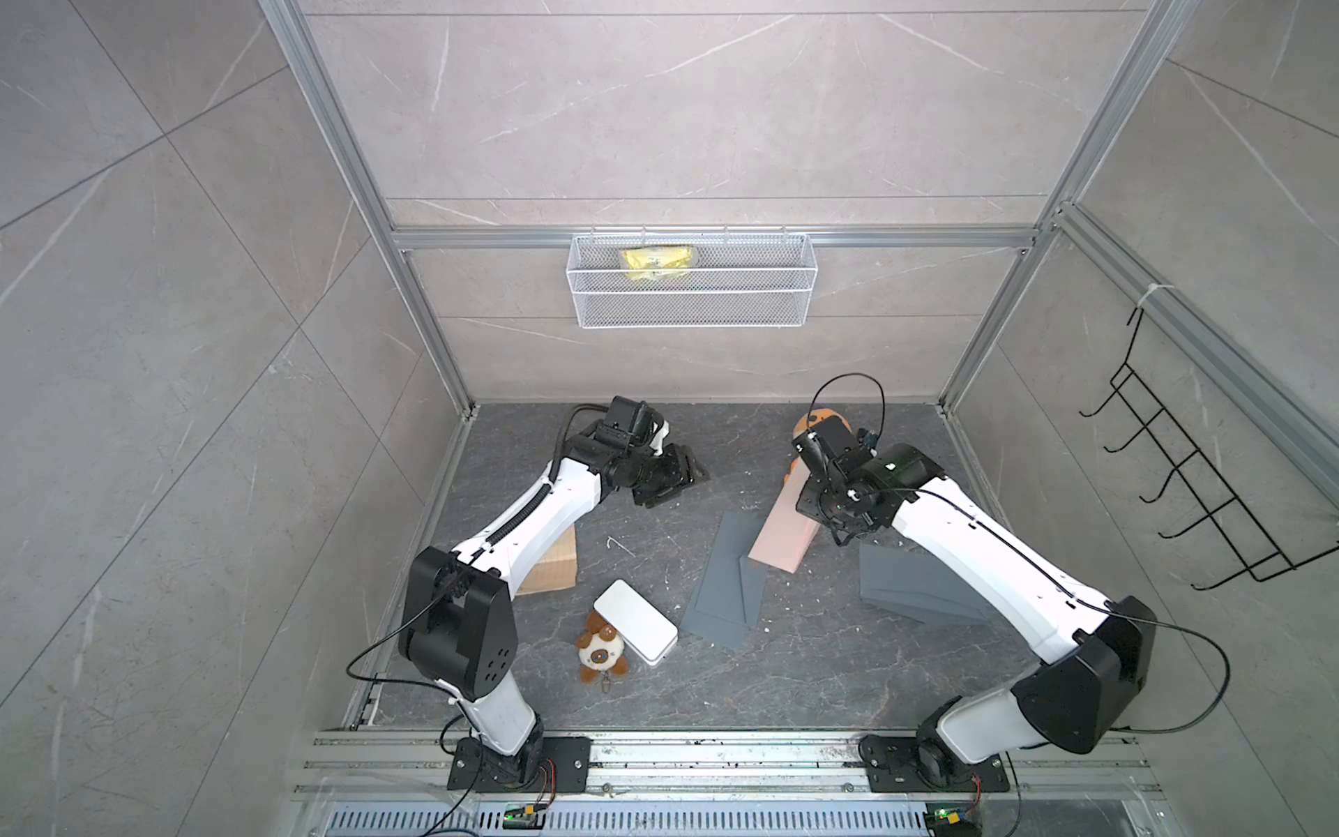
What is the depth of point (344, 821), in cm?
71.3
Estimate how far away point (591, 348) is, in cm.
116.1
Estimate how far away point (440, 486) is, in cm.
114.3
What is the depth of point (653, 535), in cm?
100.3
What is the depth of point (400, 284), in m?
0.987
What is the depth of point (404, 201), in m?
0.906
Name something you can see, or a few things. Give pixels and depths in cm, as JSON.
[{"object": "yellow packet in basket", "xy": [645, 263], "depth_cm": 85.5}, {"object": "white wire mesh basket", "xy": [628, 280], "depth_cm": 90.7}, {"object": "brown white dog plush", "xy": [602, 646], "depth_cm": 82.9}, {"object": "black wire hook rack", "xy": [1128, 382], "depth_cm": 77.6}, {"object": "white rectangular box", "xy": [643, 627], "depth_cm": 83.4}, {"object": "aluminium base rail", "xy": [354, 785], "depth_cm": 73.8}]
